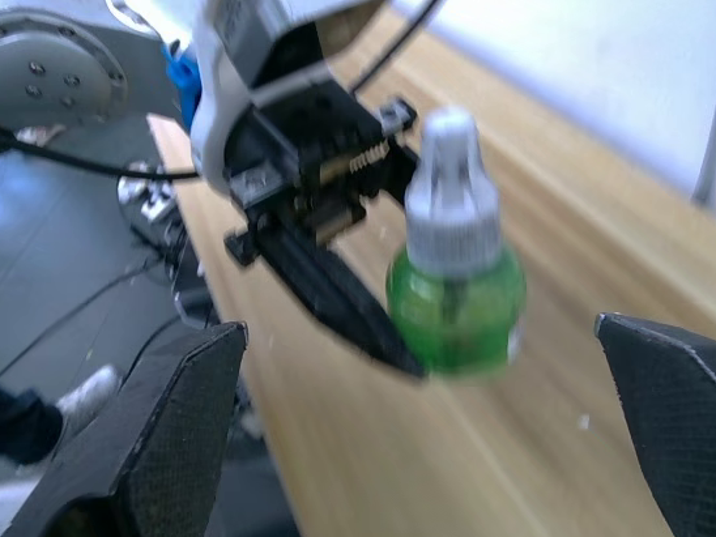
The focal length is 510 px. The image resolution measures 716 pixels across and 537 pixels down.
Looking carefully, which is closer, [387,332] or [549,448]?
[387,332]

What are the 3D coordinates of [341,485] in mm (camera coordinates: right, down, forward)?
(-8, 117, 270)

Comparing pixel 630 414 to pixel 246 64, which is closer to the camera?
pixel 630 414

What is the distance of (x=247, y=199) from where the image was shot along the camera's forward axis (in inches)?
6.59

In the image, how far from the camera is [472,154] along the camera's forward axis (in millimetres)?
137

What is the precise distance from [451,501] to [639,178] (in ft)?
0.823

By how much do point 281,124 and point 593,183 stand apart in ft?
0.868

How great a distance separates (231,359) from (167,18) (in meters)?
0.159

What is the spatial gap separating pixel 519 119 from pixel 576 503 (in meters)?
0.302

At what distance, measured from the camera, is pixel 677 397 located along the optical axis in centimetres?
7.3

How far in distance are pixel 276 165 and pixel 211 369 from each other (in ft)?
0.318

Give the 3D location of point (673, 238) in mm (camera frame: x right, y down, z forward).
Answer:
(198, -19, 307)

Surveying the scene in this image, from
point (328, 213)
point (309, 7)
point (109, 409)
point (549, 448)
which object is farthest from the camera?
point (549, 448)

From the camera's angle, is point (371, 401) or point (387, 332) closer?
point (387, 332)

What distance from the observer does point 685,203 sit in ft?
1.052

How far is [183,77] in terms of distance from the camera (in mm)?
189

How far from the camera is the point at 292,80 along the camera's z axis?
0.555 ft

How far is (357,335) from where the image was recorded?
159 millimetres

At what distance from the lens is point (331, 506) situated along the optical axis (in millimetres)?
266

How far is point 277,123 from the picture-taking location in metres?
0.168

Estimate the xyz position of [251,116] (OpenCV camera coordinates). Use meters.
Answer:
(-0.035, -0.050, 0.170)

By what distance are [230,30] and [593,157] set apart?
30.5 centimetres

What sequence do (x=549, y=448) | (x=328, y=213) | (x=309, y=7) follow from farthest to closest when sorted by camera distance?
1. (x=549, y=448)
2. (x=328, y=213)
3. (x=309, y=7)
